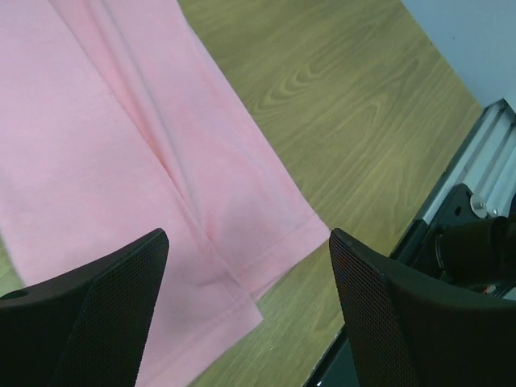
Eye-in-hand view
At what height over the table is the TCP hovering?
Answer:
0.091 m
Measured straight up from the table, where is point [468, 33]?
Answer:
0.033 m
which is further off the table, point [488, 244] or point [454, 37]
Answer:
point [488, 244]
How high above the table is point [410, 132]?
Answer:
0.000 m
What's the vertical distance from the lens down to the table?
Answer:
0.228 m
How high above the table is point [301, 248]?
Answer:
0.018 m
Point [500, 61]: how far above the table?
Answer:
0.041 m
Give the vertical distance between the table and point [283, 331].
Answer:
0.000 m
